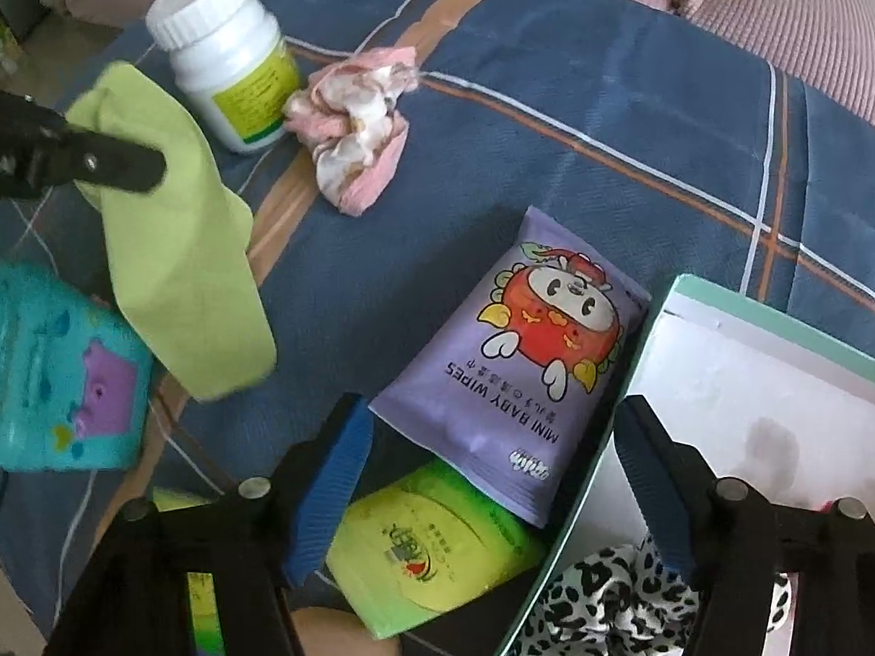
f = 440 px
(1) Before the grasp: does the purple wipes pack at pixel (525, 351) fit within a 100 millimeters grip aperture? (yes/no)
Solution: Yes
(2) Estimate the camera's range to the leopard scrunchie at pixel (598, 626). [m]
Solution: 0.098 meters
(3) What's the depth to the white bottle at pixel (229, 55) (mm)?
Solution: 152 millimeters
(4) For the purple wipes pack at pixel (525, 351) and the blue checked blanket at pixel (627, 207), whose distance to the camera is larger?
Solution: The blue checked blanket
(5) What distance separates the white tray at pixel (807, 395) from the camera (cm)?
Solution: 14.5 centimeters
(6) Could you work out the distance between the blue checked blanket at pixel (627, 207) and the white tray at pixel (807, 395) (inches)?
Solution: 4.5 inches
